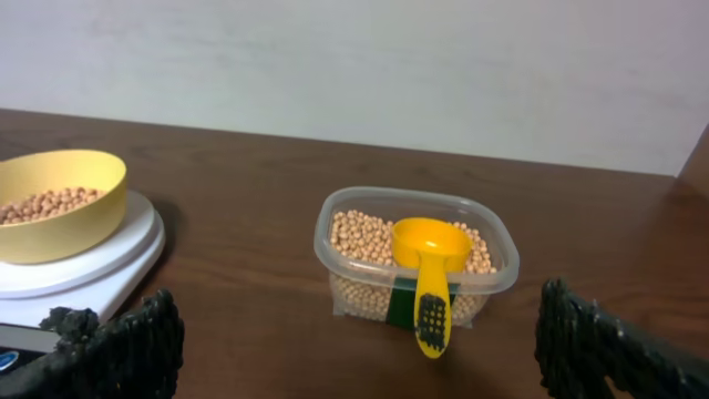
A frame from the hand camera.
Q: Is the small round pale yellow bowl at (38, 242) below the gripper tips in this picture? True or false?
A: false
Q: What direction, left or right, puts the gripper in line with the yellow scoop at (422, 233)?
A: right
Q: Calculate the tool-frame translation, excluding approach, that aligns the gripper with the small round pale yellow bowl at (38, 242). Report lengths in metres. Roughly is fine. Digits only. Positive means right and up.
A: -0.22, -0.06
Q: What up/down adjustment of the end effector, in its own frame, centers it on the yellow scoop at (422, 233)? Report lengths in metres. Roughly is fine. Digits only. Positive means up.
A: -0.09
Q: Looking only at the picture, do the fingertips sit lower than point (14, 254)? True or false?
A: true
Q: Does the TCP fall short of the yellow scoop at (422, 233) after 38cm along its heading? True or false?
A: false
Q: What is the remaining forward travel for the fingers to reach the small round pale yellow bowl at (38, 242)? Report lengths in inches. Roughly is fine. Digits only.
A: 6
